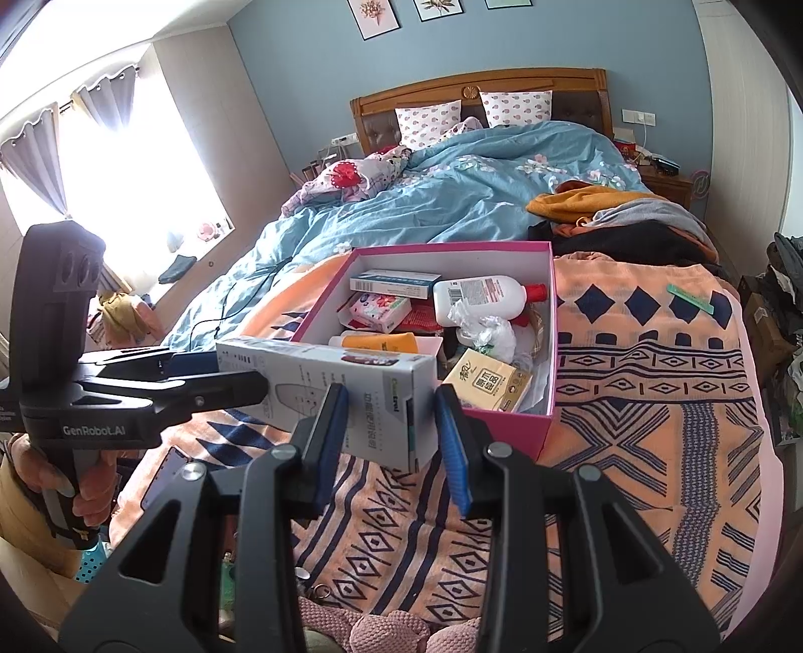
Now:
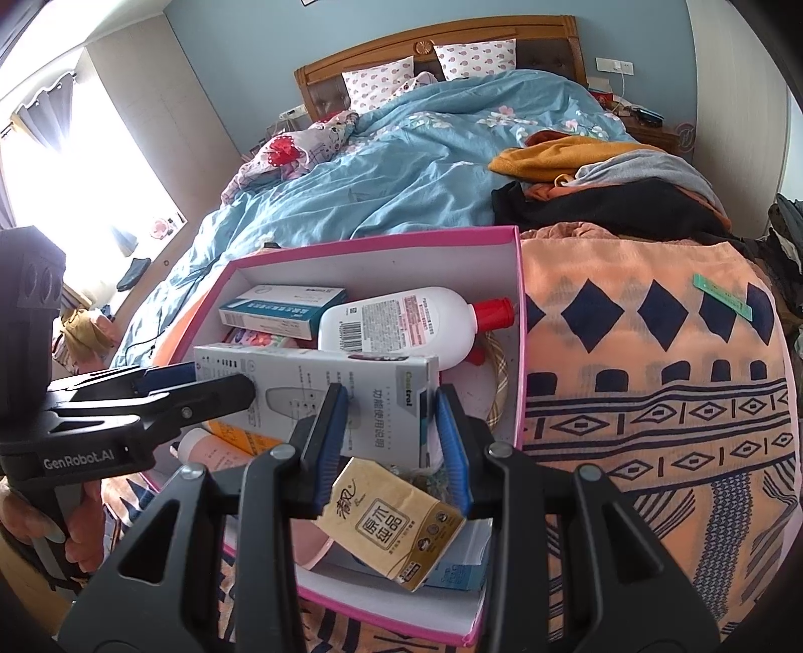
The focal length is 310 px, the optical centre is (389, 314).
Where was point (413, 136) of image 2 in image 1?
[463, 177]
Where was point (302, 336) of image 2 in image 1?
[420, 296]
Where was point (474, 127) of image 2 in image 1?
[514, 172]
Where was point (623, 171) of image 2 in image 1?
[629, 215]
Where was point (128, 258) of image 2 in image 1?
[173, 254]
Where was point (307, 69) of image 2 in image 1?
[362, 100]
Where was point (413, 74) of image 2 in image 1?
[460, 117]
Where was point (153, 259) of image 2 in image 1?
[199, 258]
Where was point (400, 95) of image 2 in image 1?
[450, 137]
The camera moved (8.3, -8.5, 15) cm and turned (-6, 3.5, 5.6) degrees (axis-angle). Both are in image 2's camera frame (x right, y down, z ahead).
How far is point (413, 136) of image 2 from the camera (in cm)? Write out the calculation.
In image 1: (463, 177)
Lens distortion: too large to triangulate
Estimated depth ≈ 84.8 cm
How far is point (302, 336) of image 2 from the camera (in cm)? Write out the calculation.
In image 1: (420, 296)
Lens distortion: small
Without the rotation = (420, 296) rotated by (6, -3.5, -5.6) degrees = (398, 261)
Parallax in x = 398 - 302 = 96 px
Pixels from centre = 398 - 389 = 9 px
Depth = (focal length * move right - pixels from centre * move ahead) / parallax = (310 * 8.3 - 9 * 15) / 96 = (2573 - 135) / 96 = 2438 / 96 = 25.4 cm
